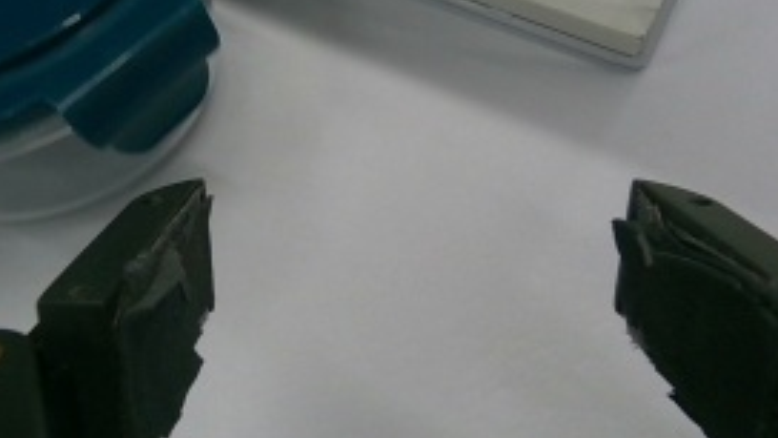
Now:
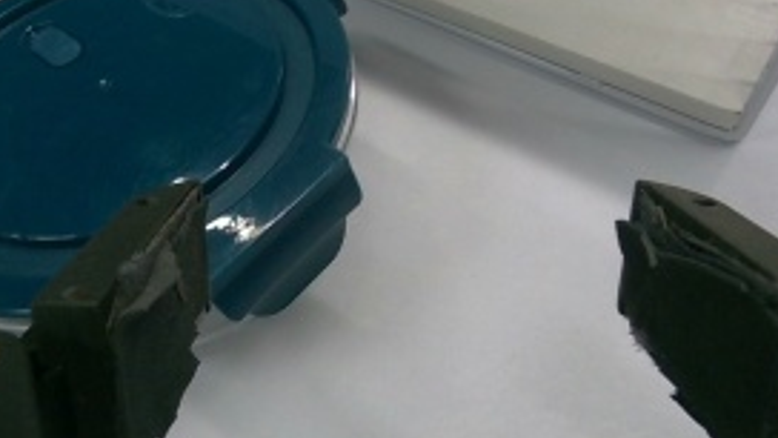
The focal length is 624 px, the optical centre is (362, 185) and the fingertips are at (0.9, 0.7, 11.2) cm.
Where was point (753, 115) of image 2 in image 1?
[655, 40]
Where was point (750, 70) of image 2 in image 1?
out of view
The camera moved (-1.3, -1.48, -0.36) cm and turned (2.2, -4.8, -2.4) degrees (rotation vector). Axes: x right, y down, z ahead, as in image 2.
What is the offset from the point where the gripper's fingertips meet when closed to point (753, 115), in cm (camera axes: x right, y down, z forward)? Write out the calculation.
Match in image 1: (655, 40)
Lens distortion: small
With the camera's turn undone = (655, 40) rotated by (-2.2, 4.8, 2.4) degrees = (725, 73)
Shift in y = 73 - 115 = -42 px
Pixels from centre = 73 - 185 = -112 px
Depth = (focal length × move down - pixels from centre × move ahead) / shift = (624 × (-1.48) - (-112) × (-0.36)) / (-42) = (-923.52 - 40.32) / (-42) = -963.84 / (-42) = 22.9 cm
Right of the camera ≈ 14.5 cm
Down from the camera ≈ -2.6 cm
Offset = (right, down, depth) - fingertips = (14.5, -2.6, 22.9) - (0.9, 0.7, 11.2) = (13.6, -3.3, 11.7) cm
Between the fingers? no
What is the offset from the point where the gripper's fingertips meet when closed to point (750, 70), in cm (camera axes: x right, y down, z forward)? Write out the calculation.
Match in image 1: out of view, so can't triangulate
Depth ≈ 23.7 cm
Right of the camera ≈ 14.9 cm
Down from the camera ≈ -4.4 cm
Offset = (right, down, depth) - fingertips = (14.9, -4.4, 23.7) - (0.9, 0.7, 11.2) = (14.0, -5.1, 12.5) cm
Between the fingers? no
